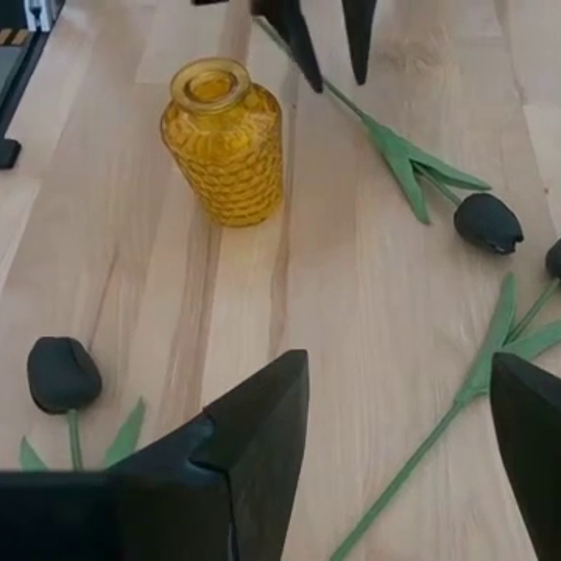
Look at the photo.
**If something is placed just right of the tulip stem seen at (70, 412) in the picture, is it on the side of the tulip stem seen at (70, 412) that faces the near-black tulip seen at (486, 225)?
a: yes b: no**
a: yes

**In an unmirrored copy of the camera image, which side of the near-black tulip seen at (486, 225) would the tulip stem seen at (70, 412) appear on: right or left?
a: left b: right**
a: left

